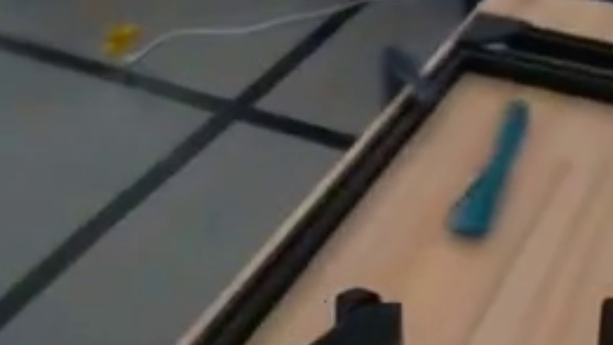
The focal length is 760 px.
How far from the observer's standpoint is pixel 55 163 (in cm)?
213.4

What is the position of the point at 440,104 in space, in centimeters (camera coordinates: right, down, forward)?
(12.2, -6.1, 67.9)

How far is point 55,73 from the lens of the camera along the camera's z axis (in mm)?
2489

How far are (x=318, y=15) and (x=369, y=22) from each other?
0.610 ft

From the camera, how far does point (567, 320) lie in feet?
1.56

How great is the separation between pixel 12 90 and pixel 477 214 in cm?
214.0

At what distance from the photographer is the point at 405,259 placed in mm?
539

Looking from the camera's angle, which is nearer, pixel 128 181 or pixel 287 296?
pixel 287 296

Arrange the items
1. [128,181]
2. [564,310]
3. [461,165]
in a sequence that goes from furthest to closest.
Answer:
[128,181] > [461,165] > [564,310]

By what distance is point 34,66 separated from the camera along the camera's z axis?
252.7 centimetres

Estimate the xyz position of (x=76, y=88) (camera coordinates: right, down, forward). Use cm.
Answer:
(-65.9, -24.5, 240.4)

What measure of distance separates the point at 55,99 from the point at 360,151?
1909mm

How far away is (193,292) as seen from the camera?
1.70m

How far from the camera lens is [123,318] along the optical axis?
1678mm

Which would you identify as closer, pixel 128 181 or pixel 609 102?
pixel 609 102

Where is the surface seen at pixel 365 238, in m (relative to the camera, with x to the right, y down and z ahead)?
(0.045, 0.049, 0.562)

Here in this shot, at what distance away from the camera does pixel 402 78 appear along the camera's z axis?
0.68 m

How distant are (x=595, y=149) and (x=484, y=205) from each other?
123 millimetres

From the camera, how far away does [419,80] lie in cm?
67.1

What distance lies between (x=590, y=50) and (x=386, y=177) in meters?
0.25

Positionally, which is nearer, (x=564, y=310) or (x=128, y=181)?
(x=564, y=310)

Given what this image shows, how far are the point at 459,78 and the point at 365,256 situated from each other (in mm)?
241

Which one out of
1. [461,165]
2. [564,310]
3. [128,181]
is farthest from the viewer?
[128,181]
